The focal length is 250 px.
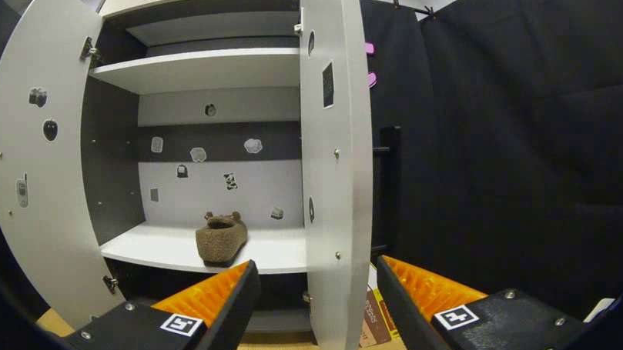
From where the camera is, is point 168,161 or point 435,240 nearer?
point 168,161

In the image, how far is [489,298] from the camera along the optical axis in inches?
2.81

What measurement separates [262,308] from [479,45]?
1.283 metres

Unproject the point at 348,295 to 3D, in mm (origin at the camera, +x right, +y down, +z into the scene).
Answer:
(30, 116, 182)

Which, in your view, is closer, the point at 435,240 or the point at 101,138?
the point at 101,138

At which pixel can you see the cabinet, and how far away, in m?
[202, 71], 0.475 m

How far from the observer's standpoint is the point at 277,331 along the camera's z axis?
0.484 m

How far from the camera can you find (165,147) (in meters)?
0.653

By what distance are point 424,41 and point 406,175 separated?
0.764 m

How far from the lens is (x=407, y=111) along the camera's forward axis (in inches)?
35.21

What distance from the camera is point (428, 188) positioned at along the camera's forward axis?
0.928m

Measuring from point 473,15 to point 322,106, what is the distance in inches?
41.11

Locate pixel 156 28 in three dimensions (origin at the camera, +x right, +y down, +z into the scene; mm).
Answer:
(-430, -437, 456)

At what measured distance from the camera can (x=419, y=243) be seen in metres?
0.949

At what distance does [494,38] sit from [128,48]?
4.158ft

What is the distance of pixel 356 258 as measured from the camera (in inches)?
6.76

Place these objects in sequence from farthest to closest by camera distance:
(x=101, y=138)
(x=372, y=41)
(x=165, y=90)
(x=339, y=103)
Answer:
(x=372, y=41) → (x=165, y=90) → (x=101, y=138) → (x=339, y=103)

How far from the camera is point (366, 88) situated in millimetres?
156
